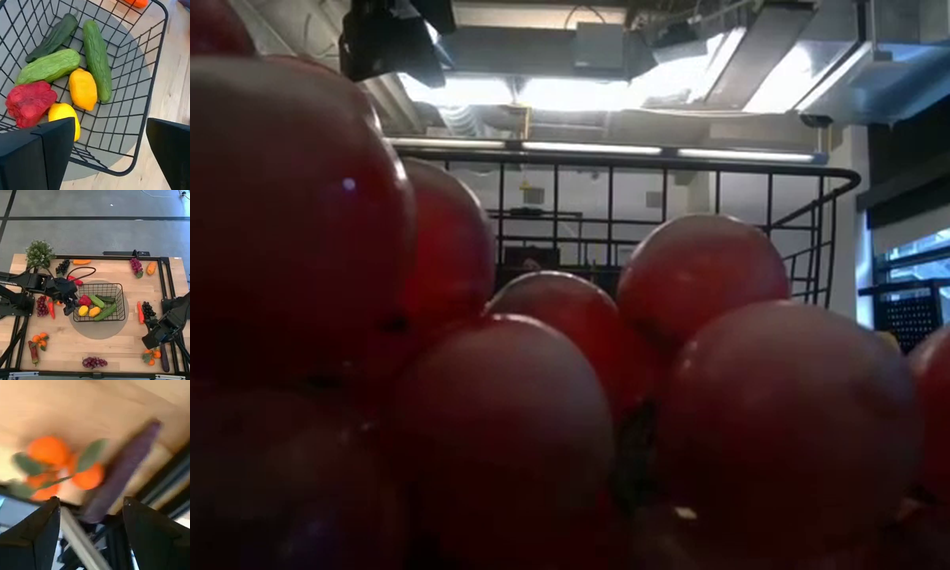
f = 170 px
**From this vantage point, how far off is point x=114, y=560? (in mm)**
254

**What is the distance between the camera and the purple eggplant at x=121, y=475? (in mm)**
193

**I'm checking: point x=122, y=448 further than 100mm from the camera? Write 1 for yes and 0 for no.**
1

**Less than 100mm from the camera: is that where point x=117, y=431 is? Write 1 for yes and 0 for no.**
0

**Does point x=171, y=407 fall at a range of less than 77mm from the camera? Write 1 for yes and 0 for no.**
0

